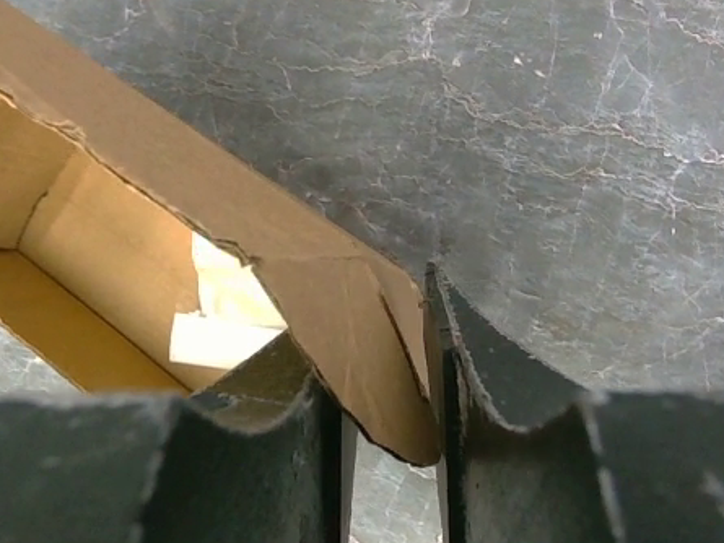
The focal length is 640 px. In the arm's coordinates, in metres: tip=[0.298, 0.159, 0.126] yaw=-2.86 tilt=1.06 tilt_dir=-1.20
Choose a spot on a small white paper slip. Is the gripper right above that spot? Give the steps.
Small white paper slip: at (202, 340)
Going straight down, the gripper lands at: (439, 295)
Error right in the image: about -0.096 m
Error up in the image: about -0.017 m
Image right, in the arm's axes = (cos(yaw), sin(yaw)) = (cos(-2.86), sin(-2.86)) = (-0.961, -0.278)
Image up, in the arm's axes = (-sin(yaw), cos(yaw)) = (0.278, -0.961)
Move = error right * image right + error up * image up = -0.096 * (-0.961, -0.278) + (-0.017) * (0.278, -0.961) = (0.088, 0.043) m
Goal = tip + move = (0.298, 0.159) + (0.088, 0.043) = (0.386, 0.202) m
Length of the move = sqrt(0.088^2 + 0.043^2) = 0.098 m
Lined up (within 0.02 m)? 0.098 >= 0.02, so no
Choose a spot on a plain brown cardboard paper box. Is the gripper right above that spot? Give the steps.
Plain brown cardboard paper box: at (65, 212)
Going straight down, the gripper lands at: (439, 295)
Error right in the image: about -0.169 m
Error up in the image: about 0.039 m
Image right, in the arm's axes = (cos(yaw), sin(yaw)) = (cos(-2.86), sin(-2.86)) = (-0.961, -0.278)
Image up, in the arm's axes = (-sin(yaw), cos(yaw)) = (0.278, -0.961)
Move = error right * image right + error up * image up = -0.169 * (-0.961, -0.278) + 0.039 * (0.278, -0.961) = (0.173, 0.010) m
Goal = tip + move = (0.298, 0.159) + (0.173, 0.010) = (0.471, 0.169) m
Length of the move = sqrt(0.173^2 + 0.010^2) = 0.173 m
Lined up (within 0.02 m)? 0.173 >= 0.02, so no
